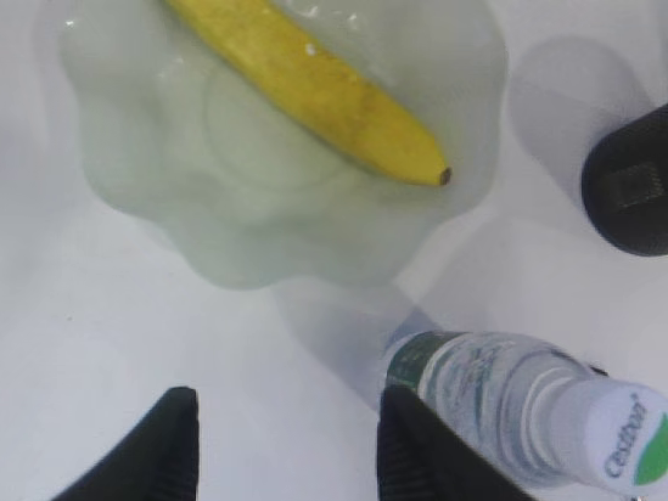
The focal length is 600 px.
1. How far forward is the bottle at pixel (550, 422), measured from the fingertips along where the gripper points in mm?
50 mm
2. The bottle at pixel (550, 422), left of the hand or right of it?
right
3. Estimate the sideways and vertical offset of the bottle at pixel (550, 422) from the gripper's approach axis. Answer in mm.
78 mm to the right, 33 mm down
